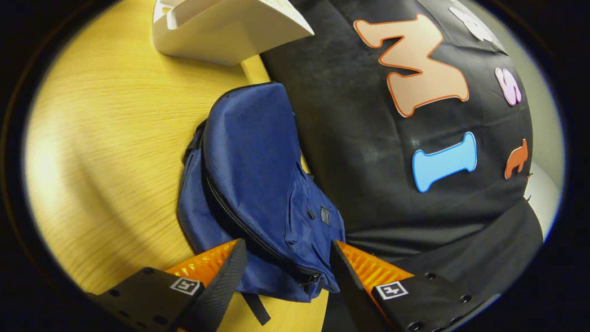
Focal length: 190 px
What is the Euclidean distance between the surface at (353, 219) and the surface at (160, 160), in centimeters? Number only. Answer: 68.2
Compare the depth of the surface at (368, 181) and the surface at (160, 160). Which is farther? Answer: surface at (368, 181)
Pick the nearer of the surface at (395, 242) and the surface at (164, 178). Answer: surface at (164, 178)
Which is closer: the surface at (353, 219), the surface at (216, 149)? Answer: surface at (216, 149)
How much distance separates the camera from the surface at (307, 42), in centimeters? Number only. Answer: 47.3
Straight-line distance, the surface at (368, 181) to the surface at (395, 242), in centimeters? Number only. Answer: 37.8
